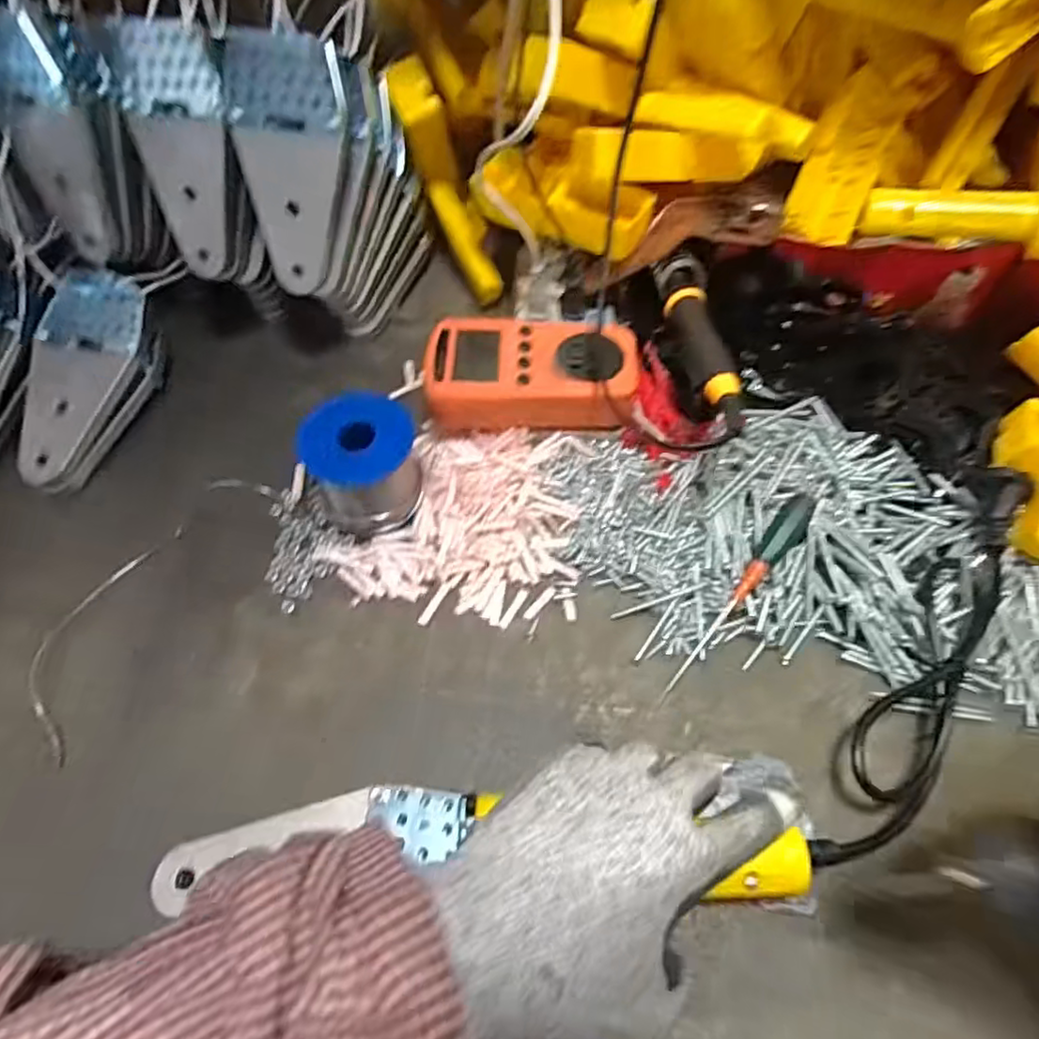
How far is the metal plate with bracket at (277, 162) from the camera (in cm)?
39.3
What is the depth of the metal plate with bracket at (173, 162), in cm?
40.2
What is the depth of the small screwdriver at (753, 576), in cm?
36.8
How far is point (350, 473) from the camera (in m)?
0.363
